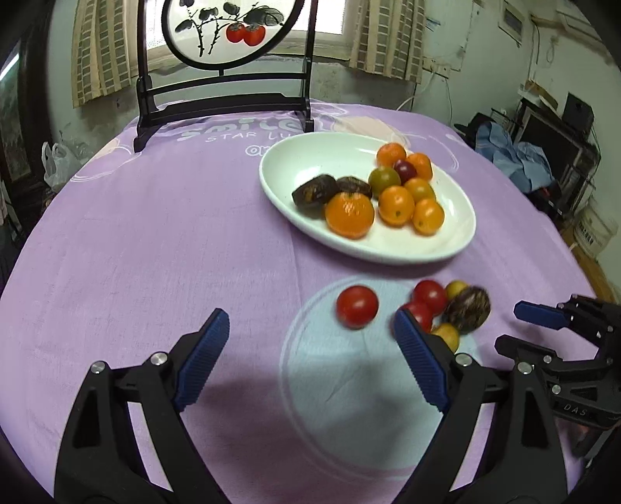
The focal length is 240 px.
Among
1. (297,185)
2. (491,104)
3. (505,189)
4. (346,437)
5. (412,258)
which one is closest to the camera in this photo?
(346,437)

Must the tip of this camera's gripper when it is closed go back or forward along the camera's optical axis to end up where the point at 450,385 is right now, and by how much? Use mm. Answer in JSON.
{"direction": "back", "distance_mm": 71}

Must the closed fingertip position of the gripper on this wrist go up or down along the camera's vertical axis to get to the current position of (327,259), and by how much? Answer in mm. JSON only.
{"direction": "up", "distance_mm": 24}

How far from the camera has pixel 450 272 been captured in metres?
0.205

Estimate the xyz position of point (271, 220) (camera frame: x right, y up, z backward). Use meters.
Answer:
(-0.037, 0.025, -0.227)

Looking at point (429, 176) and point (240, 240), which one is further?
point (429, 176)

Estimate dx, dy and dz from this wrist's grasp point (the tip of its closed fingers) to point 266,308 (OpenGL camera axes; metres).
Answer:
(-0.031, -0.010, -0.036)

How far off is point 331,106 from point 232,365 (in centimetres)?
57.9

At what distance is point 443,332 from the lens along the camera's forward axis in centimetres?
14.0

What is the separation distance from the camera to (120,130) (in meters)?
0.806

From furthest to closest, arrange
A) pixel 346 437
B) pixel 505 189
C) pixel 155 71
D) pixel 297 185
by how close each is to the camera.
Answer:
pixel 155 71 → pixel 505 189 → pixel 297 185 → pixel 346 437

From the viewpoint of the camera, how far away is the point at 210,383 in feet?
0.405

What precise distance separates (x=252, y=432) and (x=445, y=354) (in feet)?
0.374

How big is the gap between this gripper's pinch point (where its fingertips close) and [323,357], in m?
0.043

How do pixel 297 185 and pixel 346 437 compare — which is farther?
pixel 297 185

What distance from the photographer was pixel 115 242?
0.185 metres

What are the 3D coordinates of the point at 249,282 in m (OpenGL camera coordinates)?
(-0.047, -0.028, -0.179)

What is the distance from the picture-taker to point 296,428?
0.110m

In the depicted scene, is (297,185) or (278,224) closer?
(278,224)

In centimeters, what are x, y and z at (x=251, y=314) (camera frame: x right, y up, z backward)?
(-4.1, -4.8, -16.1)

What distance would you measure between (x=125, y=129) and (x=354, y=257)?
62.2cm

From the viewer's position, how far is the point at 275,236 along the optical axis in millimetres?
213

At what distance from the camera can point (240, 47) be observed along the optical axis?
0.307m

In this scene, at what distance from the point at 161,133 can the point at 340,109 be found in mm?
418

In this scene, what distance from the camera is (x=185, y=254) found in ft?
0.621

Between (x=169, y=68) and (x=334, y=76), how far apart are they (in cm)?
75.7

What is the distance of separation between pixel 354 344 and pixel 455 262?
14.5 centimetres
